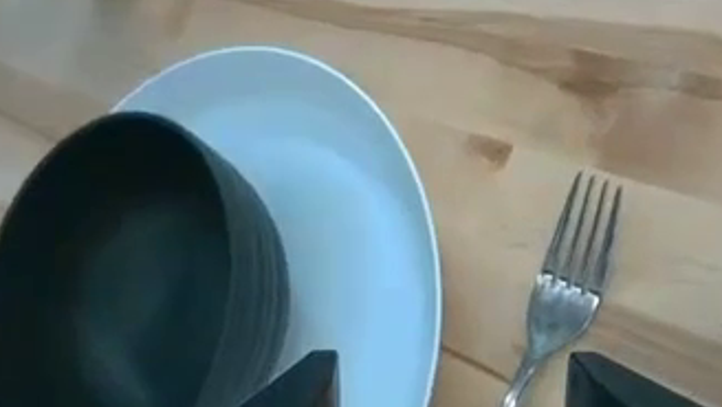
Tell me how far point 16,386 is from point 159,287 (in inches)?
2.92

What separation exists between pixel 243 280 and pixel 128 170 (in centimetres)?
10.7

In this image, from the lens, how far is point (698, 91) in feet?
0.850

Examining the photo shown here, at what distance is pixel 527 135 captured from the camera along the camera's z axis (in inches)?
11.49

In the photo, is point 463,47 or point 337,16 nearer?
point 463,47

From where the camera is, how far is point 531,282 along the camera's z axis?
0.274 m

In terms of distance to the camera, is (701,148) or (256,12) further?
(256,12)

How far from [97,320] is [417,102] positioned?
0.179 m

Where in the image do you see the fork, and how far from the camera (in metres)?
[522, 377], 0.263 metres

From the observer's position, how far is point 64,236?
336mm

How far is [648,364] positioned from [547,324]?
0.038 m

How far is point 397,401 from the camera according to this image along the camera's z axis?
286mm

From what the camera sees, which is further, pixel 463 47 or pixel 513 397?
pixel 463 47

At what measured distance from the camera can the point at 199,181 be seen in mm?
323

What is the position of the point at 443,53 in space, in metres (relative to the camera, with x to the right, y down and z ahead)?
(0.037, -0.066, 0.325)

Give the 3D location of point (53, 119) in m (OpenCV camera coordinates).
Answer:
(-0.196, -0.053, 0.477)

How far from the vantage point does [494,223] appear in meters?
0.289

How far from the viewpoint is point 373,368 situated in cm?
29.7
